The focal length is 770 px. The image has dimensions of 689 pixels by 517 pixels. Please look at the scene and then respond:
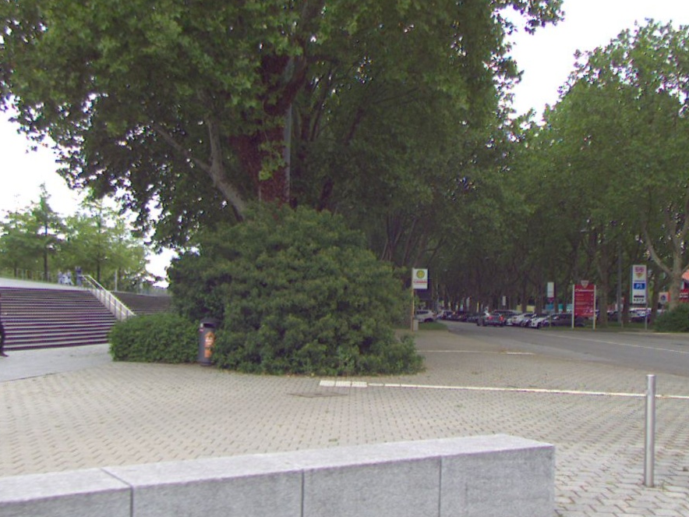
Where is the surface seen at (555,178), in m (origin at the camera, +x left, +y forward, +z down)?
(-17.94, 69.92, -6.56)

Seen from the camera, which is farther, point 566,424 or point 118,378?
point 118,378

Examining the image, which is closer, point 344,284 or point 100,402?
point 100,402

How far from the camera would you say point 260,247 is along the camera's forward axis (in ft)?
56.9

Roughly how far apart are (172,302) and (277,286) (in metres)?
2.83

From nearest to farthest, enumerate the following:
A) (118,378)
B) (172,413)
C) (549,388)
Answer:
(172,413) < (118,378) < (549,388)

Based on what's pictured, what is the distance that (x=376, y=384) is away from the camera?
1415cm

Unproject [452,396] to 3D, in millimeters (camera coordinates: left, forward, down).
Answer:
(-1719, 12661, 2159)

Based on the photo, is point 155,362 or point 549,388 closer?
point 549,388

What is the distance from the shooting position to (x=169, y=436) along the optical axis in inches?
309

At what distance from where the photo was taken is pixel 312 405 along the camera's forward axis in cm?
1078

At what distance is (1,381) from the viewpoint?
12.2 meters

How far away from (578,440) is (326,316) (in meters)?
8.01

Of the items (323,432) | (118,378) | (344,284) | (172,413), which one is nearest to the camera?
(323,432)

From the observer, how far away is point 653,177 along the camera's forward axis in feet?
165

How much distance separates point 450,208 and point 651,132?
12843mm

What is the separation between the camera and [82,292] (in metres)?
44.7

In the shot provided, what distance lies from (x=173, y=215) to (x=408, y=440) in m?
33.2

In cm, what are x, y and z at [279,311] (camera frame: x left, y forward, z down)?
(141, 1647, 110)

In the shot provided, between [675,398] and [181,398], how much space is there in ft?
27.3

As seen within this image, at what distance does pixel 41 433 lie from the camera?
783 centimetres

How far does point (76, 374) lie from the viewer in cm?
1397

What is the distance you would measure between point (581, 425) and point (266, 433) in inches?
160
